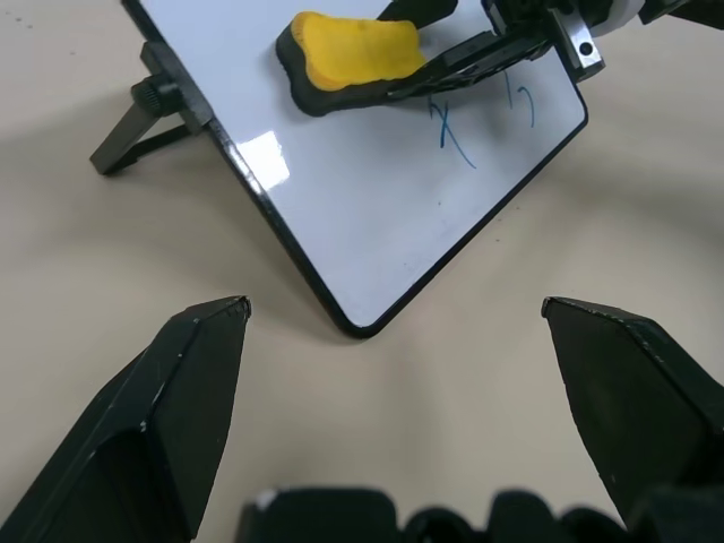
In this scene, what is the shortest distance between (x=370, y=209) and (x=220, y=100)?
0.237 ft

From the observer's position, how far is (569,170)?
0.957 ft

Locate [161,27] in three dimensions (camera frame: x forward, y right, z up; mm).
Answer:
(150, -69, 85)

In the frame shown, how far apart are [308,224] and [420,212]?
0.201 ft

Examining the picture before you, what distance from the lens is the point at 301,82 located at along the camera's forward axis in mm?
174

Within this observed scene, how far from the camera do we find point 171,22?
0.153 meters

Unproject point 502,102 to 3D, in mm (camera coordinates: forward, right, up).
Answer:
(258, 82, 101)

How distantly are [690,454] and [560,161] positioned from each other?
26.9 centimetres

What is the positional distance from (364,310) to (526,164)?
0.507 ft

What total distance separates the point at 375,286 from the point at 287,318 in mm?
39

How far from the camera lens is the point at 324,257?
0.172 meters

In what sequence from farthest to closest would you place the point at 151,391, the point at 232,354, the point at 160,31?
the point at 160,31, the point at 232,354, the point at 151,391

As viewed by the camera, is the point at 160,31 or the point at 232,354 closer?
the point at 232,354

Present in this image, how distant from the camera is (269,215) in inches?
6.36

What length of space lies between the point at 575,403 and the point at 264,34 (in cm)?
16.8

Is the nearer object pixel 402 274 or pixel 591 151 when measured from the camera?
pixel 402 274

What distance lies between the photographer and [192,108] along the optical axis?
140mm

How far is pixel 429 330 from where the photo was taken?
0.201m

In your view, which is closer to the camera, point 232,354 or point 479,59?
point 232,354

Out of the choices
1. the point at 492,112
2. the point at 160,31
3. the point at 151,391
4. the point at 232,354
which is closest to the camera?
the point at 151,391

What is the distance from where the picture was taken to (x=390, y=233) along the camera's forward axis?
19.5cm

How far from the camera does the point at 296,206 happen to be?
0.554ft

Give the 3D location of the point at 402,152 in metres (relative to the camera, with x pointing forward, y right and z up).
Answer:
(0.207, 0.019, 0.057)
